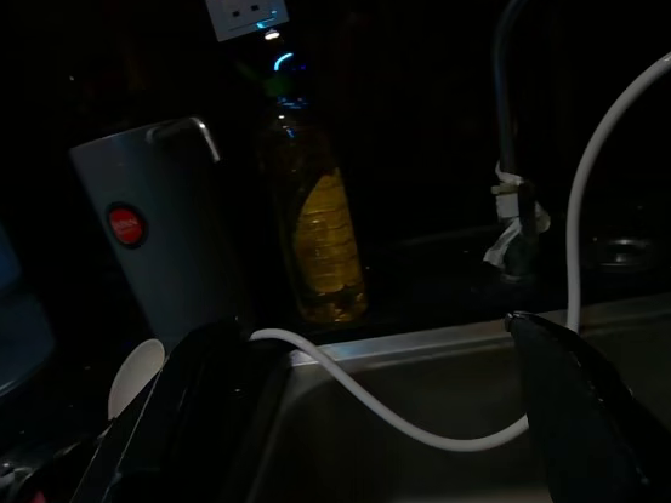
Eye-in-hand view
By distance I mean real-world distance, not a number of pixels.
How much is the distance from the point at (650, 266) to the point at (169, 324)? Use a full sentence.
The vector from the point at (650, 266) to the point at (169, 324) has a length of 19.4 inches.
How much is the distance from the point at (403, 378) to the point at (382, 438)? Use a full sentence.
The vector from the point at (403, 378) to the point at (382, 438) has a length of 2.5 inches.
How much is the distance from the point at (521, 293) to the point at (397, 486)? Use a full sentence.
The vector from the point at (521, 293) to the point at (397, 486) has a length of 9.5 inches.
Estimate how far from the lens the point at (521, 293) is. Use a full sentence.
Seen from the camera, the point at (521, 293) lies at a depth of 20.0 inches.
